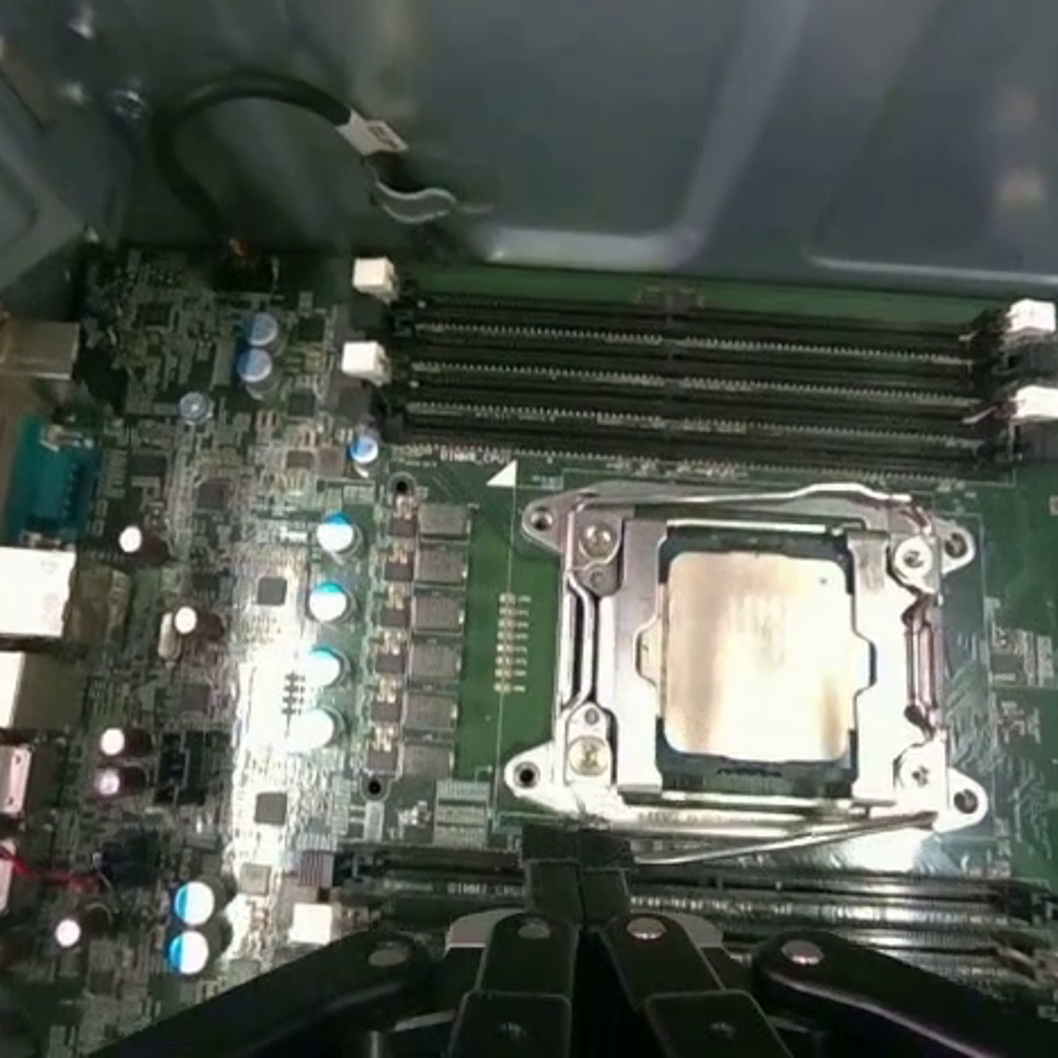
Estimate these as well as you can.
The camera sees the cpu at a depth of 7.5 in.
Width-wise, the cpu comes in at 1.8 in.
